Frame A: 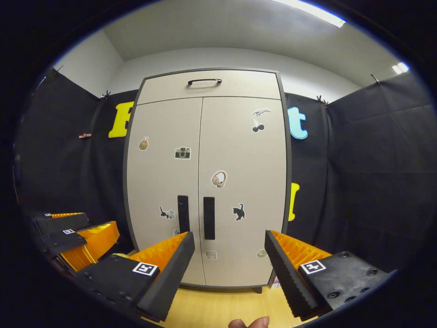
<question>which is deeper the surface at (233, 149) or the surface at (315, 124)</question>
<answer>surface at (315, 124)</answer>
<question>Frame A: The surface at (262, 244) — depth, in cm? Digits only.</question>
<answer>38.1</answer>
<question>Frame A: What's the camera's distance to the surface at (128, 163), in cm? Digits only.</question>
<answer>43.0</answer>
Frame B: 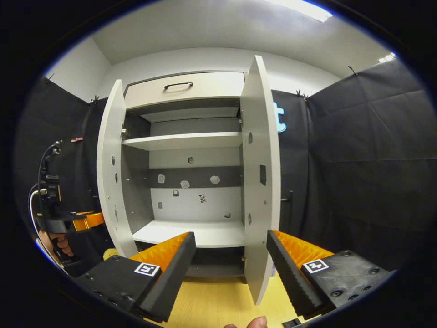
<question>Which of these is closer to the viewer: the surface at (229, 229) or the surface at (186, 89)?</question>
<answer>surface at (186, 89)</answer>
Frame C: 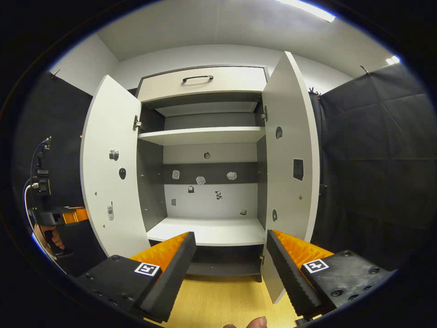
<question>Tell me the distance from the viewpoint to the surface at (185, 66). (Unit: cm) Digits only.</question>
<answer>95.0</answer>
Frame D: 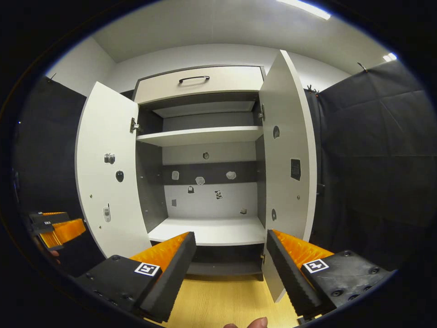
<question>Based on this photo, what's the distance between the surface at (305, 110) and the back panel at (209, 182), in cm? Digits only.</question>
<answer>61.9</answer>
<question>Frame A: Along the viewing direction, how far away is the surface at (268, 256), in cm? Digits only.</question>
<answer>37.6</answer>
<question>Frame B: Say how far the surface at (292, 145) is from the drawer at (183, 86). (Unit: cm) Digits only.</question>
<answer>86.5</answer>
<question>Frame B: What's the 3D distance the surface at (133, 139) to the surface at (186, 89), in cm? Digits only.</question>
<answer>28.4</answer>
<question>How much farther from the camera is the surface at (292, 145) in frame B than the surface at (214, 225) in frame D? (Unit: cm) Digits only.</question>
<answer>35.2</answer>
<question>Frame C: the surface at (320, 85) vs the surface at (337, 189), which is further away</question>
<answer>surface at (320, 85)</answer>
